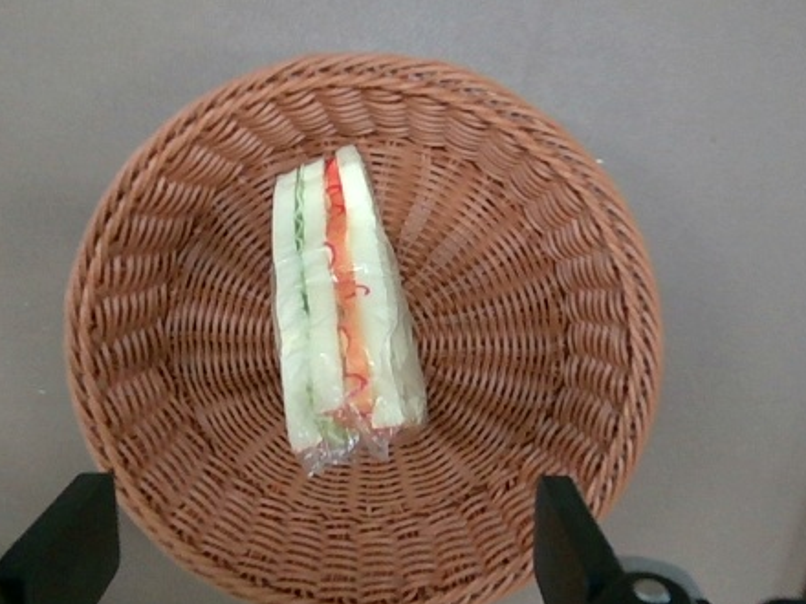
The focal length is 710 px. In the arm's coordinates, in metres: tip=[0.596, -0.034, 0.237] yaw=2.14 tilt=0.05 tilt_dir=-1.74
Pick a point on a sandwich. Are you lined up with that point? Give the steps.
Sandwich: pixel (339, 313)
Where the gripper would land: (362, 348)
Gap right in the image ~ -0.010 m
Gap up in the image ~ 0.011 m
Image right, in the arm's axes = (cos(yaw), sin(yaw)) = (cos(2.14), sin(2.14)) = (-0.539, 0.842)
Image up, in the arm's axes = (-sin(yaw), cos(yaw)) = (-0.842, -0.539)
Move = gap right * image right + gap up * image up = -0.010 * (-0.539, 0.842) + 0.011 * (-0.842, -0.539) = (-0.004, -0.014) m
Target = tip + move = (0.596, -0.034) + (-0.004, -0.014) = (0.592, -0.048) m
Distance to move = sqrt((-0.004)**2 + (-0.014)**2) = 0.015 m
Lined up (within 0.02 m)? 0.015 < 0.02, so yes
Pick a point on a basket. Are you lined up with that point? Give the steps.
Basket: pixel (526, 361)
Where the gripper would land: (362, 348)
Gap right in the image ~ 0.082 m
Gap up in the image ~ -0.035 m
Image right, in the arm's axes = (cos(yaw), sin(yaw)) = (cos(2.14), sin(2.14)) = (-0.539, 0.842)
Image up, in the arm's axes = (-sin(yaw), cos(yaw)) = (-0.842, -0.539)
Move = gap right * image right + gap up * image up = 0.082 * (-0.539, 0.842) + (-0.035) * (-0.842, -0.539) = (-0.015, 0.088) m
Target = tip + move = (0.596, -0.034) + (-0.015, 0.088) = (0.581, 0.054) m
Distance to move = sqrt((-0.015)**2 + 0.088**2) = 0.089 m
Lined up (within 0.02 m)? 0.089 >= 0.02, so no
